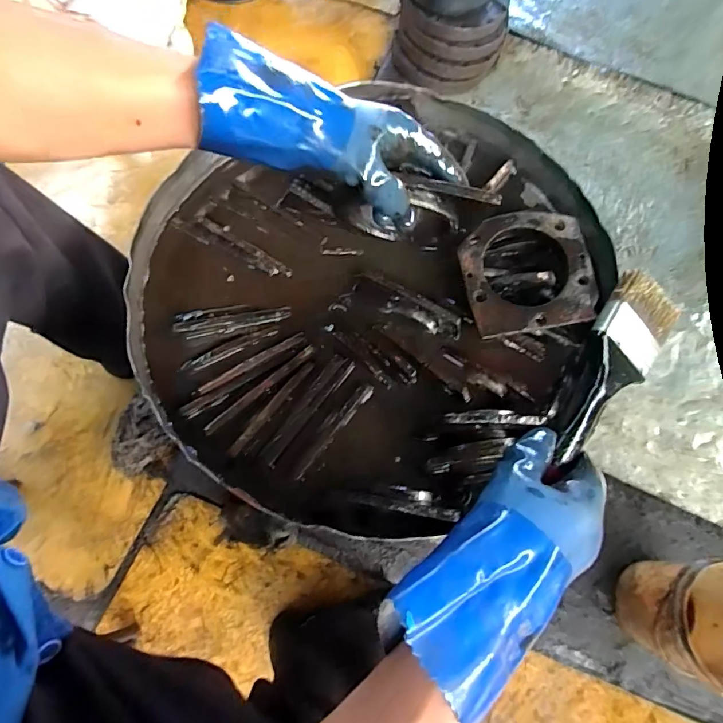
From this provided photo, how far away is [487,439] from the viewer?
495 millimetres

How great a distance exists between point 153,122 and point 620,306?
1.262ft

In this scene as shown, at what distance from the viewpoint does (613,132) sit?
45.10 inches

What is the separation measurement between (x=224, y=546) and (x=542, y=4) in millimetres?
1604

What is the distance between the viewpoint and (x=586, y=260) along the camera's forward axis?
55.7 cm

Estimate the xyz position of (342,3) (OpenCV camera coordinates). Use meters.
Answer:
(-0.056, -1.041, 1.323)

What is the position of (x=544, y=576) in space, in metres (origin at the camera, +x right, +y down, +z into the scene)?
(0.113, 0.132, 0.280)

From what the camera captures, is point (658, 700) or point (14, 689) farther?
point (658, 700)

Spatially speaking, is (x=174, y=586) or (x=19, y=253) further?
(x=174, y=586)

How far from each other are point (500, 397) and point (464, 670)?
33.4cm

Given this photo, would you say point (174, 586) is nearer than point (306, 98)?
No

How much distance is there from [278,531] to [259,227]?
1.614 feet

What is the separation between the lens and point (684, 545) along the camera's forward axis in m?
0.812

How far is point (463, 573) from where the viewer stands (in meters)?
0.264

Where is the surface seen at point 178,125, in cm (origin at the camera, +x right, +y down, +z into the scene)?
(-13.8, -17.8, 34.2)

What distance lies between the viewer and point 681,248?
3.375 ft

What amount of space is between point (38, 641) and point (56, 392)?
0.655 metres

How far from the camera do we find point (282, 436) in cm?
50.5

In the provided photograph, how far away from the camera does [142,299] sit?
21.88 inches

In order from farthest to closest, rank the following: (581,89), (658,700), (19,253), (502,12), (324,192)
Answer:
(581,89) > (502,12) > (658,700) > (324,192) > (19,253)

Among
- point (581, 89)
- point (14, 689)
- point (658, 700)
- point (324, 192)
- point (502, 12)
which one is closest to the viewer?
point (14, 689)

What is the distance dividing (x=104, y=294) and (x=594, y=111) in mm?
1221

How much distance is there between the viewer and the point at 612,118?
1154 mm
